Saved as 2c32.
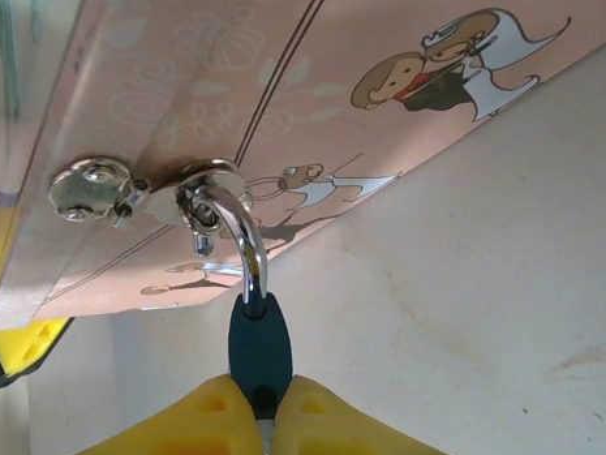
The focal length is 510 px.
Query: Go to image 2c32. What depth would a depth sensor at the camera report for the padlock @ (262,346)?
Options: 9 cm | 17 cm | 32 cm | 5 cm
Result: 9 cm
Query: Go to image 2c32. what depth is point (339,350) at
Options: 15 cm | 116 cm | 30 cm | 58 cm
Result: 15 cm
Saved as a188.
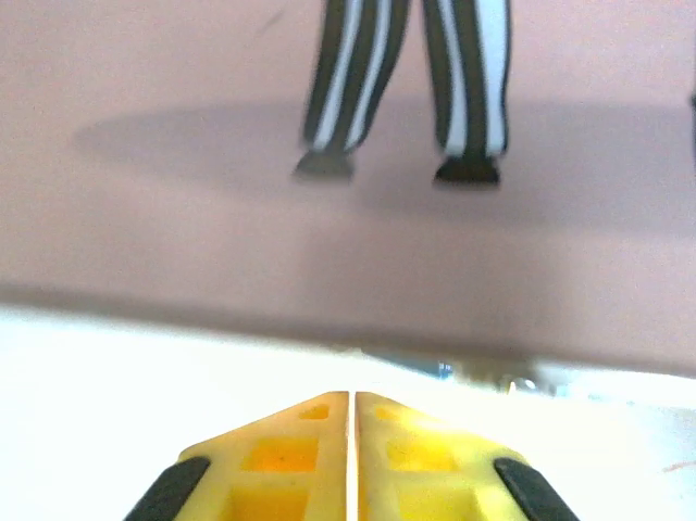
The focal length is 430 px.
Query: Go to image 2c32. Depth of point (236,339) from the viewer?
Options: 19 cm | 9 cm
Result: 9 cm
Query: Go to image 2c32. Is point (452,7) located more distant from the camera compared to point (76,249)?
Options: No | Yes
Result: No
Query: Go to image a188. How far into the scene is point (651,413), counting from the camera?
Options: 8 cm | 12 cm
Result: 12 cm
